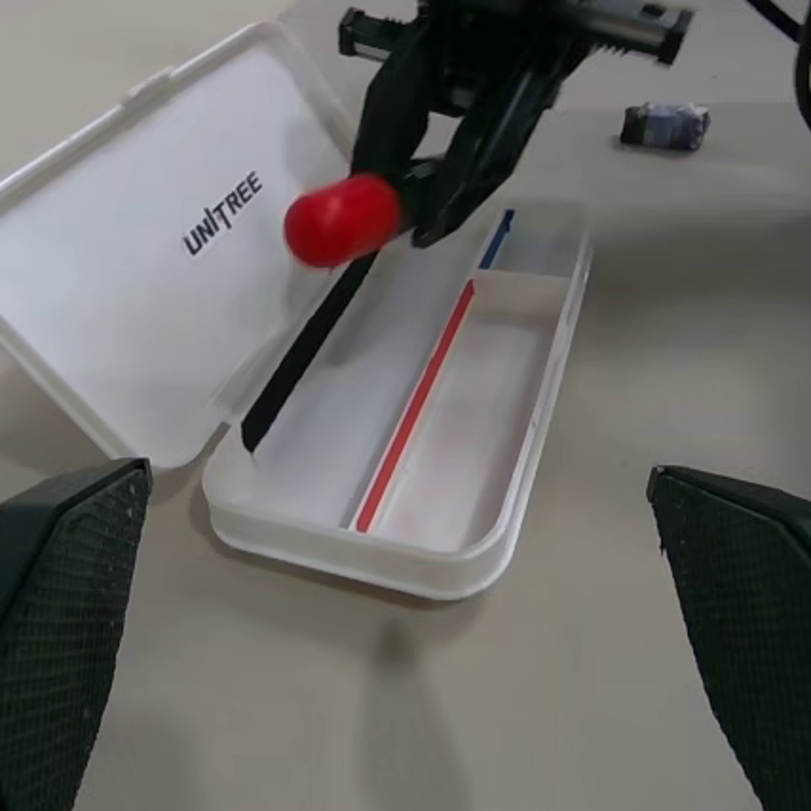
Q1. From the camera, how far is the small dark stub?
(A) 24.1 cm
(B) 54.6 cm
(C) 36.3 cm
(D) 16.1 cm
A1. C

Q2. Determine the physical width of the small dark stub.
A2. 2.2 cm

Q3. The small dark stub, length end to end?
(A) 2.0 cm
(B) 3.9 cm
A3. B

